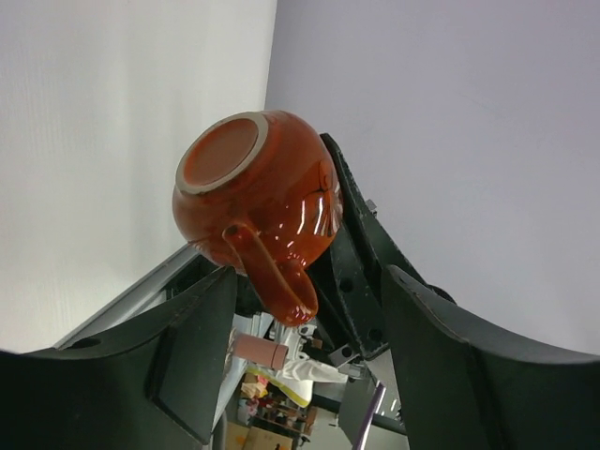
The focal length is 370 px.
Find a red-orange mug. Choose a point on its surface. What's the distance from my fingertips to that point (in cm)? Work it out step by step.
Where the fingertips would meet: pixel (307, 272), depth ≈ 14.9 cm
Red-orange mug: pixel (257, 196), depth ≈ 14.8 cm
Forward = object depth − fingertip depth = 14.8 − 14.9 = -0.1 cm
Right of the fingertips ≈ -2.0 cm
Down from the fingertips ≈ -3.1 cm
Total distance = √(forward² + right² + down²) = √((-0.1)² + (-2.0)² + (-3.1)²) = 3.7 cm
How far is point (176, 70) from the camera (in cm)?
42.5
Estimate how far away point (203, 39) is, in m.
0.464
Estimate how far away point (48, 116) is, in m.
0.280
